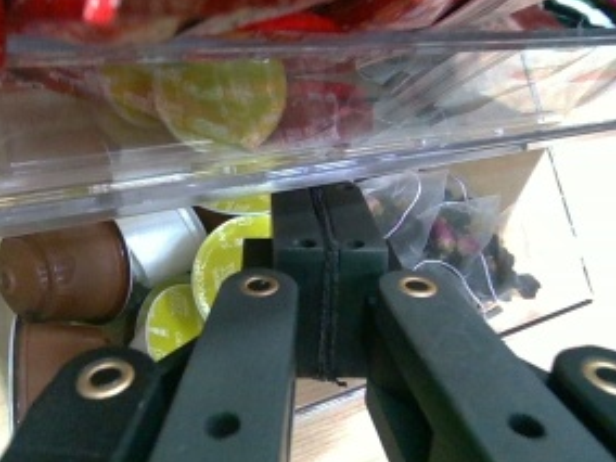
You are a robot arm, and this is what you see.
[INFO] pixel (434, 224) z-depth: 245 mm
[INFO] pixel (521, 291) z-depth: 252 mm
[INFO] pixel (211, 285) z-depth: 167 mm
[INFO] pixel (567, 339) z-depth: 320 mm
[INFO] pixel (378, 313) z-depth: 78 mm
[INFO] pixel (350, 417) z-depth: 248 mm
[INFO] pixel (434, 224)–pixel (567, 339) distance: 149 mm
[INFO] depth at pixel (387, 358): 78 mm
